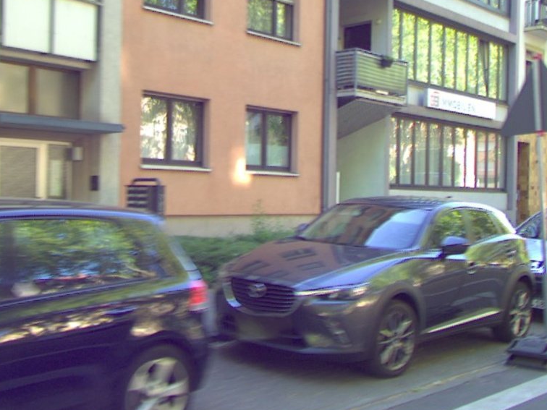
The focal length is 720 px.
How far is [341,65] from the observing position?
57.3ft

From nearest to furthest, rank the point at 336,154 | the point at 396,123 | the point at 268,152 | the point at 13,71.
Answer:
the point at 13,71 → the point at 268,152 → the point at 336,154 → the point at 396,123

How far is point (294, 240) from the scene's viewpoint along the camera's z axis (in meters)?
7.18

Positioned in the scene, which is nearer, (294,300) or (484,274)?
(294,300)

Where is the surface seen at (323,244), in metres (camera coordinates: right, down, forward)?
(0.44, 0.35, 6.92)

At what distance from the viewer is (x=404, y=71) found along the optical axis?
61.7ft

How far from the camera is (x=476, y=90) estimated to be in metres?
23.7

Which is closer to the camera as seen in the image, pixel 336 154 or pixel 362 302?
pixel 362 302

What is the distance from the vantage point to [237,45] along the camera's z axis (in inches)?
590

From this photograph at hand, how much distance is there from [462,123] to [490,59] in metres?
2.73

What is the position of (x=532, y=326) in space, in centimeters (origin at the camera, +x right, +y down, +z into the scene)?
(298, 138, 918)

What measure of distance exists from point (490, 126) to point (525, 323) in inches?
657

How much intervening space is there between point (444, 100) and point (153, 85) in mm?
10797

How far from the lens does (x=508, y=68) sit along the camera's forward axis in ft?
84.5

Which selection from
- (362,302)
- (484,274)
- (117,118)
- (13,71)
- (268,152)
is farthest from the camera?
(268,152)

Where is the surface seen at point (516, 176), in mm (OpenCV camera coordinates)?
(7815, -920, 25561)

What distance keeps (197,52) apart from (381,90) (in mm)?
5668

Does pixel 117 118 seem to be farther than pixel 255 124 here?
No

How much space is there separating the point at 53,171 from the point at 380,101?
9.50 m

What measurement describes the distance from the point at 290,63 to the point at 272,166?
225 cm

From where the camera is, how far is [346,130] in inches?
787

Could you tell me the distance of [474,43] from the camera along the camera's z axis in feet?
78.9

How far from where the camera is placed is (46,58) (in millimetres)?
11613
